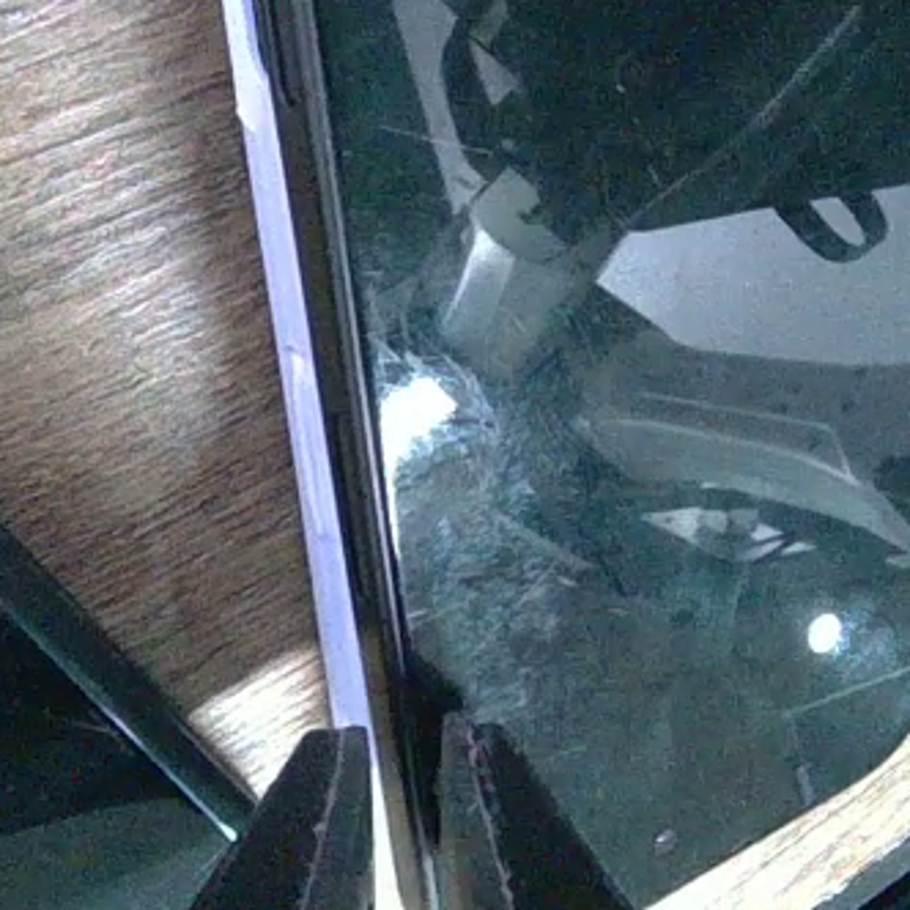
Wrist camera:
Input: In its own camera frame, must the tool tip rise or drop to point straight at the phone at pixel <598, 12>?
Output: up
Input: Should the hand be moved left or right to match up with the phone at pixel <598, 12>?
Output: right
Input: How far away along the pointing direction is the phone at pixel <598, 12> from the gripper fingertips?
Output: approx. 2 cm
